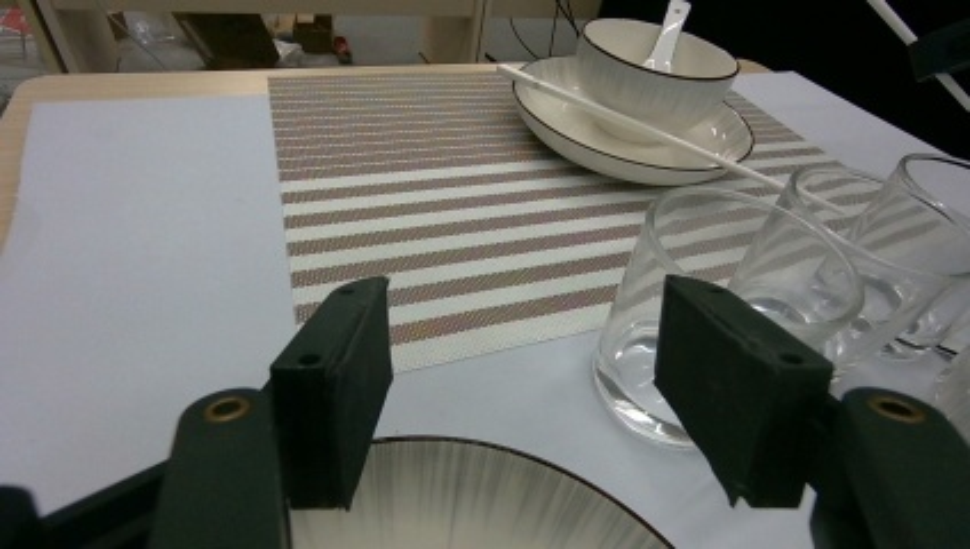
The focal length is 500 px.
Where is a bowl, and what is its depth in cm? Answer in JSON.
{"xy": [671, 97], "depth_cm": 32.1}
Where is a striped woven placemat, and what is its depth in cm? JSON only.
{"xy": [435, 200], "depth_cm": 30.6}
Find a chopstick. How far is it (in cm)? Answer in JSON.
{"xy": [511, 72], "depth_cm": 36.4}
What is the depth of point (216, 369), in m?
0.202
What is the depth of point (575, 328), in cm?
24.6
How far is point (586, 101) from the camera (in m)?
0.337
